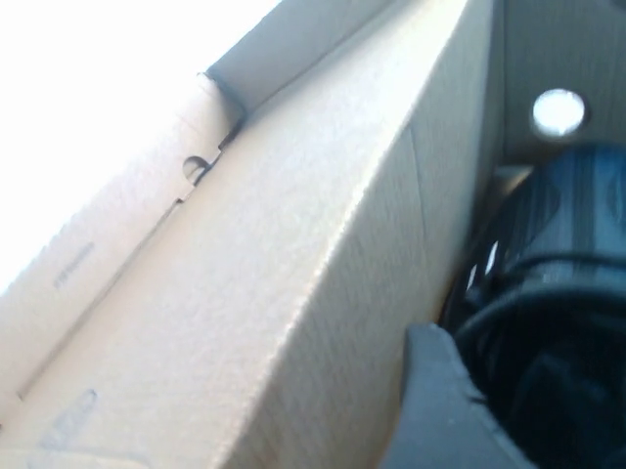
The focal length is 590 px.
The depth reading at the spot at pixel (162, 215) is 35 centimeters.
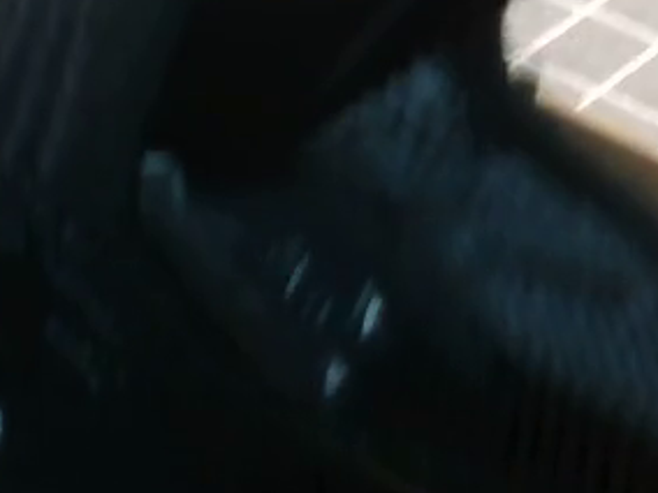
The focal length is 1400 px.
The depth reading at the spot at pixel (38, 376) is 13 centimeters.
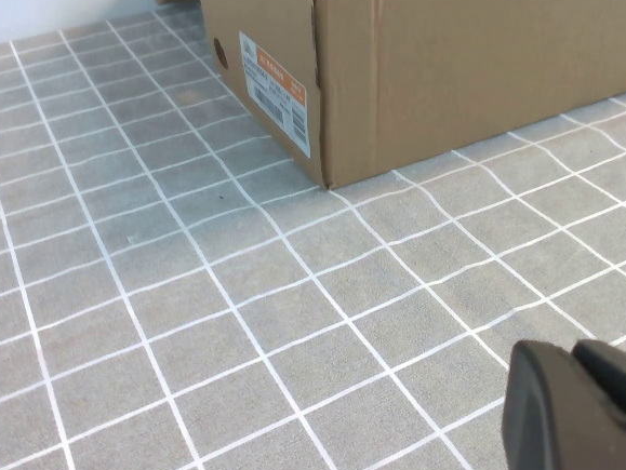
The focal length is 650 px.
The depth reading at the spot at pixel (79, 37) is 66 centimeters.
